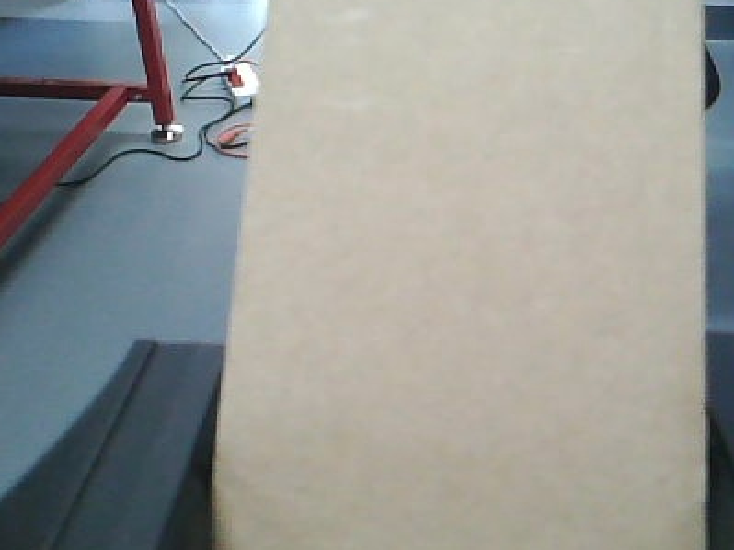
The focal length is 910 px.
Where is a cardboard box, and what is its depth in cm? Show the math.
Pixel: (470, 199)
Opposite edges: (247, 178), (703, 178)
Size in pixels = 703 - 247 = 456 px
Actual size ≈ 4.2 cm
Distance from the camera = focal length · actual size / size in pixels = 910 · 4.2 / 456 = 8.4 cm
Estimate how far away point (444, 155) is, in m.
0.083
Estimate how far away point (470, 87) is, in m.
0.084
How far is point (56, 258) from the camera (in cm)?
194.9
